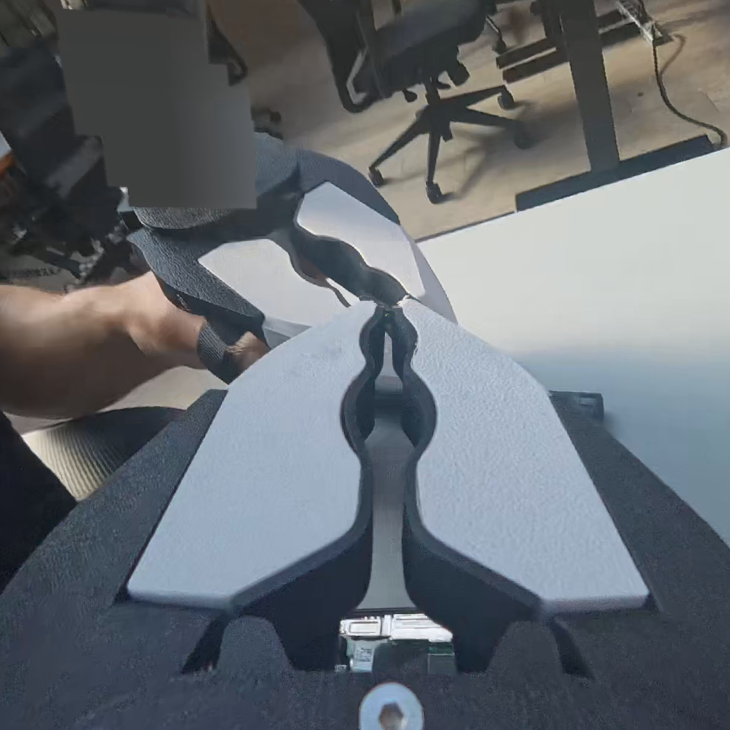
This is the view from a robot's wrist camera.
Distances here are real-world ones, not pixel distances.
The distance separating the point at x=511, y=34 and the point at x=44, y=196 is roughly 2332 millimetres.
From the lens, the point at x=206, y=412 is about 92 millimetres away.
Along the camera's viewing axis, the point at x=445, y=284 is 380 millimetres out.
